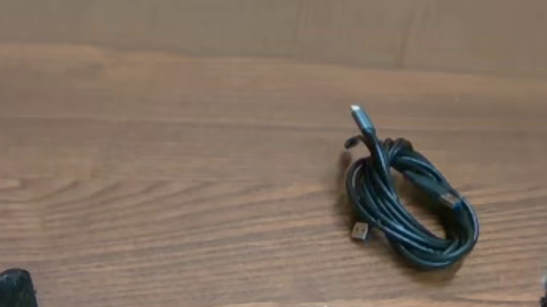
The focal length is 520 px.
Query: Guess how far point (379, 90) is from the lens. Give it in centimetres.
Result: Roughly 59.2 centimetres from the viewpoint.
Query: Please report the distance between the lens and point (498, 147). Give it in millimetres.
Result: Approximately 517 millimetres.
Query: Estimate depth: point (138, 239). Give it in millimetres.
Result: It's 344 millimetres away.
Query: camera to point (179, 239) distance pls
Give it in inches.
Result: About 13.7 inches.
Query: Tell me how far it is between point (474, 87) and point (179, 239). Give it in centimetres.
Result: Roughly 45.4 centimetres.
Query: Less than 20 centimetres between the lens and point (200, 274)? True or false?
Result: false
